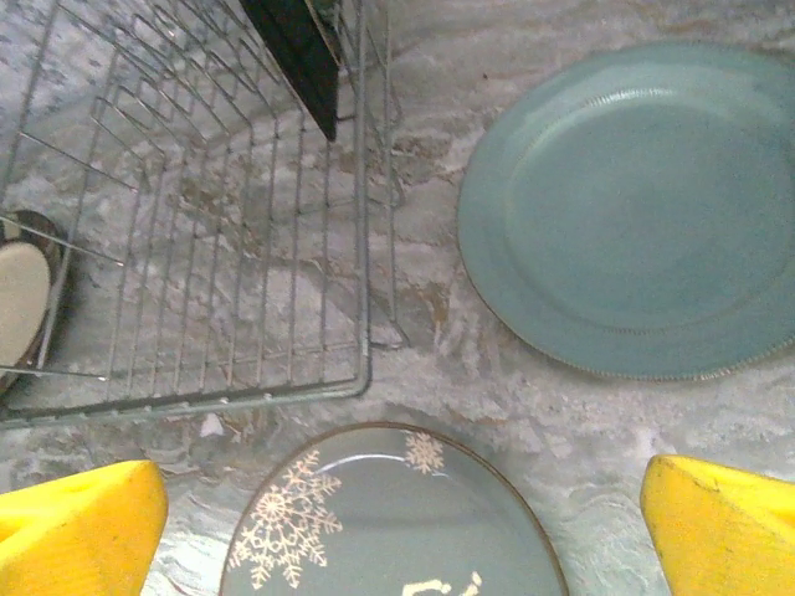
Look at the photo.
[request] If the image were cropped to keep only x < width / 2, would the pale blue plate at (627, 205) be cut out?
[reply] yes
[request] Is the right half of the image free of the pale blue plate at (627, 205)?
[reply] no
